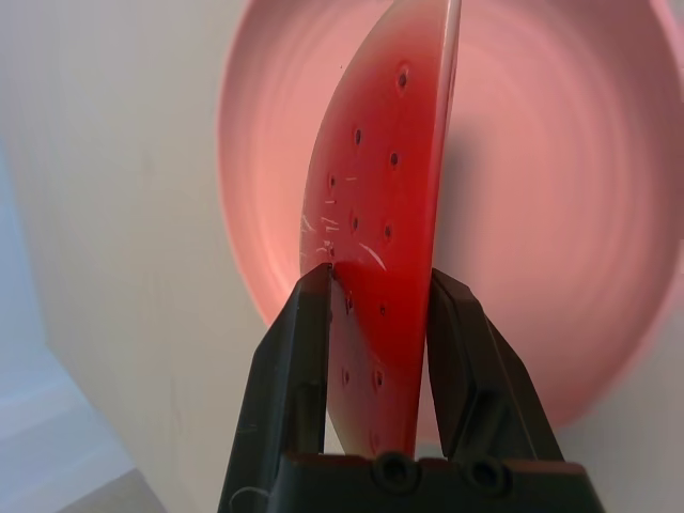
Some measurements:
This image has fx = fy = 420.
Please report how much more distance separates the camera from the surface at 286,169 than from the surface at 405,144. Measure in inches.
4.7 in
Is the surface at 381,404 nearer to the point the photo was taken from than the surface at 501,167? Reply YES or NO.
YES
Where along the depth axis is the watermelon wedge at 385,214, counting from the camera? Measure in inches.
4.0 in
For this image, determine the depth of the surface at 571,106. Measure in inches.
5.0 in
How far back from the lens is the surface at 575,266? Measure in inches.
5.3 in
